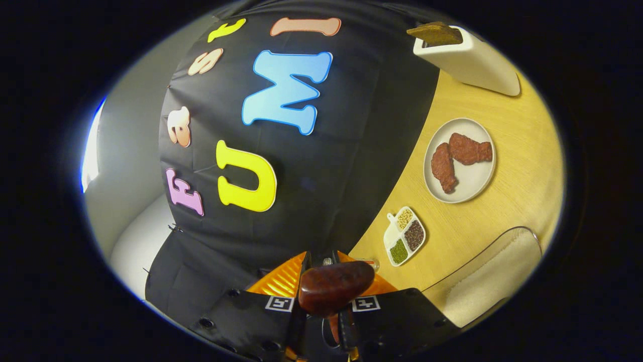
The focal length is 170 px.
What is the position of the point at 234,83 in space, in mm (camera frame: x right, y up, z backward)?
(-349, 453, -436)

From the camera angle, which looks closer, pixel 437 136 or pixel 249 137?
pixel 437 136

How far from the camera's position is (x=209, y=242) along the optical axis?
2.539 ft

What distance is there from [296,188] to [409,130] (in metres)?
0.493

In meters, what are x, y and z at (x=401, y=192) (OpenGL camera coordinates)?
(0.278, -0.030, -0.519)

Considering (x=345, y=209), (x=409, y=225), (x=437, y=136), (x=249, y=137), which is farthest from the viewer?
(x=345, y=209)

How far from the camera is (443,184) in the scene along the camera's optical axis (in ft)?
0.986

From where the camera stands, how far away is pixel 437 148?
1.114ft

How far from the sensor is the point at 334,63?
1.285 ft

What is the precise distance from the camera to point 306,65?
399 millimetres

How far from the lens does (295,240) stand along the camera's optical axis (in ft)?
2.479

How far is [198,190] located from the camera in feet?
2.185

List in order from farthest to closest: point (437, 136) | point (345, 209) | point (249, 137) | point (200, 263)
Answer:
point (200, 263)
point (345, 209)
point (249, 137)
point (437, 136)

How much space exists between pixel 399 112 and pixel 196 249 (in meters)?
1.430

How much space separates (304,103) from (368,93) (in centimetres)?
21.9

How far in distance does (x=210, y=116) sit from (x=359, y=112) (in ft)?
1.992

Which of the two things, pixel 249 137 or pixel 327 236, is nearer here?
pixel 249 137

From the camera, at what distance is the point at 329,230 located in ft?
2.340

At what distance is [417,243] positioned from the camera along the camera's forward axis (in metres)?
0.333

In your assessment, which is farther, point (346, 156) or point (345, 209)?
point (345, 209)

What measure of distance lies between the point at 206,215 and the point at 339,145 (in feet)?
2.735

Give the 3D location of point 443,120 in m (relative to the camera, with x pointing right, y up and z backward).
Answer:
(0.356, 0.214, -0.339)

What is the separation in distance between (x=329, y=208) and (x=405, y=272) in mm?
409
